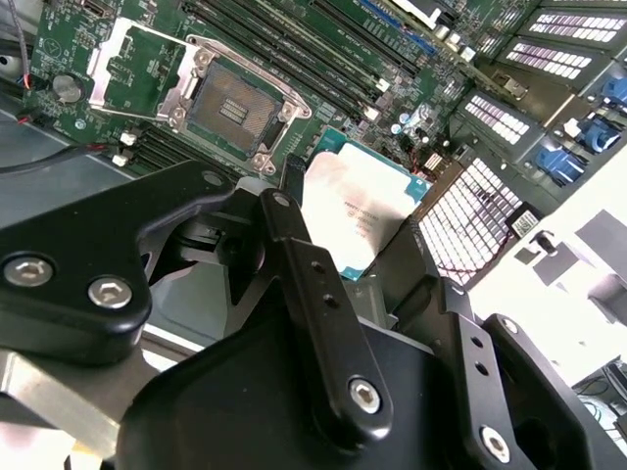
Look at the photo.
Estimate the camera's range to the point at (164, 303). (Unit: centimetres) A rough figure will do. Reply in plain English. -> The camera is separated from the point at (164, 303) by 24cm.
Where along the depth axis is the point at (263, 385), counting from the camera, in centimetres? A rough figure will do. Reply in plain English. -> Relative to the camera, the point at (263, 385) sits at a depth of 6cm.
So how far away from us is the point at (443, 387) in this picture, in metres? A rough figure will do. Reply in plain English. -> Relative to the camera, the point at (443, 387) sits at a depth of 0.08m.
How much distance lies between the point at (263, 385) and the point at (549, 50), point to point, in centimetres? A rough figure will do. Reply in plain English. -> The point at (549, 50) lies at a distance from the point at (263, 385) of about 25cm.
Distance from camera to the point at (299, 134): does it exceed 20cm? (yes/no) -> Yes
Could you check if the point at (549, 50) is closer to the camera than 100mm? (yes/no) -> No
